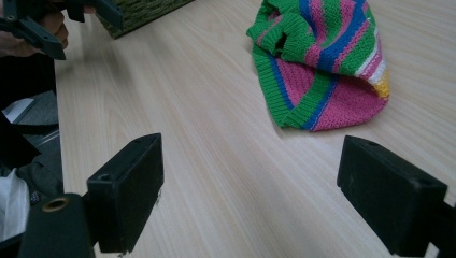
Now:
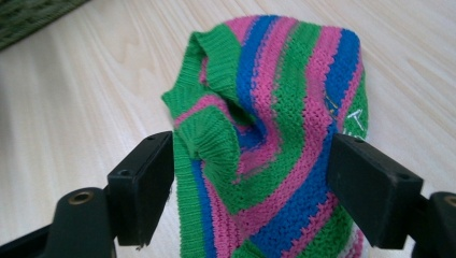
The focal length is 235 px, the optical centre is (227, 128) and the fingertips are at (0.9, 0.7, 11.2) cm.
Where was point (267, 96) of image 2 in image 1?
[318, 3]
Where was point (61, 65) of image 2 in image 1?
[165, 38]
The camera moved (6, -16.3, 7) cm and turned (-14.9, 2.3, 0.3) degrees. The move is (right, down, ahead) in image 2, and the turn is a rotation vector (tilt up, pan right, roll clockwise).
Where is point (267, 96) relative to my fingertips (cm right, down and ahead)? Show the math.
In image 1: (318, 3)
Lens distortion: small
With the camera's turn undone = (318, 3) rotated by (14.9, -2.3, -0.3) degrees = (324, -88)
Disparity in y = -88 - 96 = -184 px
Pixels from centre = -88 - 128 = -216 px
Depth = (focal length × move down - pixels from centre × move ahead) / disparity = (235 × (-16.3) - (-216) × 7) / (-184) = (-3830.5 - (-1512)) / (-184) = -2318.5 / (-184) = 12.6 cm
Right of the camera = (x - centre x) × depth / focal length = (267 - 227) × 12.6 / 235 = 2.1 cm
Down from the camera = (y - centre y) × depth / focal length = (96 - 128) × 12.6 / 235 = -1.7 cm
From the fingertips = (right, down, depth) - fingertips = (2.1, -1.7, 12.6) - (0.9, 0.7, 11.2) = (1.2, -2.4, 1.4) cm
Between the fingers? no
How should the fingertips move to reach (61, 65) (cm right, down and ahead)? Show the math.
In image 1: (165, 38)
Lens distortion: small
With the camera's turn undone = (165, 38) rotated by (14.9, -2.3, -0.3) degrees = (144, -43)
Disparity in y = -43 - 65 = -108 px
Pixels from centre = -43 - 128 = -171 px
Depth = (focal length × move down - pixels from centre × move ahead) / disparity = (235 × (-16.3) - (-171) × 7) / (-108) = (-3830.5 - (-1197)) / (-108) = -2633.5 / (-108) = 24.4 cm
Right of the camera ≈ -17.4 cm
Down from the camera ≈ -6.7 cm
From the fingertips = (right, down, depth) - fingertips = (-17.4, -6.7, 24.4) - (0.9, 0.7, 11.2) = (-18.3, -7.4, 13.2) cm
Between the fingers? no
